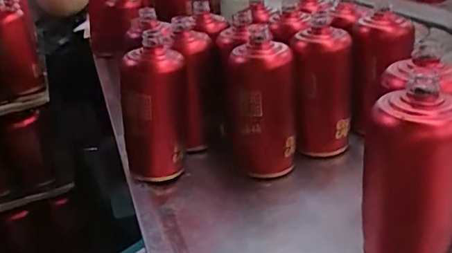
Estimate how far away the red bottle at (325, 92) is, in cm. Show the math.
Edges: (320, 11), (320, 157)
Actual span ≈ 19.8 cm
Span in the image = 157 - 11 = 146 px
Focal length ≈ 470 px
Depth = focal length · actual span / span in the image = 470 · 19.8 / 146 = 63.7 cm
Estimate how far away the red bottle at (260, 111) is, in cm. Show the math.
Edges: (260, 26), (263, 178)
Actual span ≈ 19.8 cm
Span in the image = √((263 - 260)² + (178 - 26)²) = 152 px
Depth = focal length · actual span / span in the image = 470 · 19.8 / 152 = 61.2 cm
